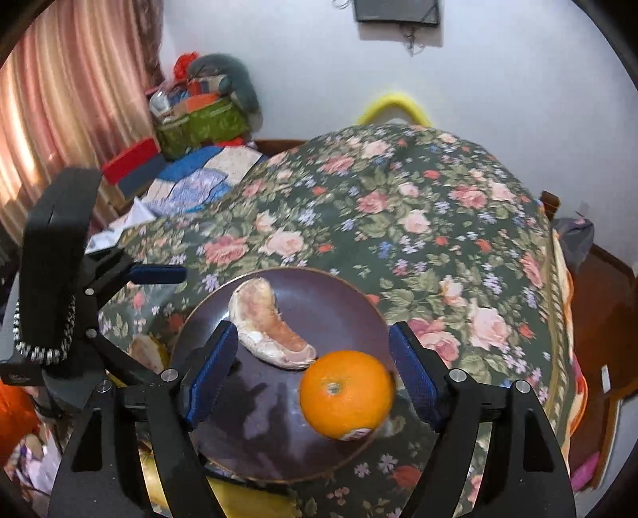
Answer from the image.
What is the depth value of the orange located at (344, 395)? Measure in mm. Just the number.
129

between pixel (453, 329) and pixel (395, 238) which is further from camera
pixel (395, 238)

Who is nearer to the camera, the dark purple plate located at (259, 430) or the peeled pomelo segment located at (267, 326)?
dark purple plate

how far away is pixel (385, 317) from the camera in this shot
Measure in mm. Just the number.
216

depth of pixel (288, 220)
Measure in mm. Just the number.
344

Which of pixel (251, 427) and pixel (166, 311) is the camera farther from?
pixel (166, 311)

i need the depth for pixel (371, 425)
Measure in mm. Just the number.
122

